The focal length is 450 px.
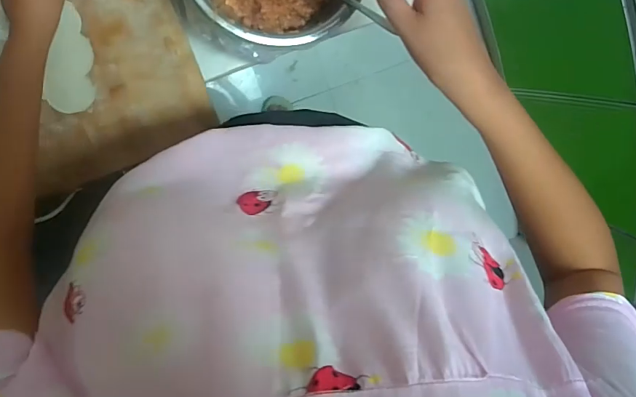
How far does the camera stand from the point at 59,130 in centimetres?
43.1

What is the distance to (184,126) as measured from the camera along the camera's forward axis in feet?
1.59

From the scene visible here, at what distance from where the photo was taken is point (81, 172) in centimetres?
45.3

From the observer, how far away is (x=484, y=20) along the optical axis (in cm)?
128.1

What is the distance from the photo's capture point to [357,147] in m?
0.36

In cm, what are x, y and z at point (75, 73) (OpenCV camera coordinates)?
(-25.9, -13.8, 42.0)

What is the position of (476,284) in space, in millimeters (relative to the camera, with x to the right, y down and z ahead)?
(97, 51, 254)

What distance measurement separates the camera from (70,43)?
41.5 cm

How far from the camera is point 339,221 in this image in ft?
0.96

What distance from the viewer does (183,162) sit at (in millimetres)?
317

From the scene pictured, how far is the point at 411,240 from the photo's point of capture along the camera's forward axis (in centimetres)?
26.6

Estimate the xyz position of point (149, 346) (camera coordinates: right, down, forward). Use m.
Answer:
(-0.079, 0.074, 0.200)
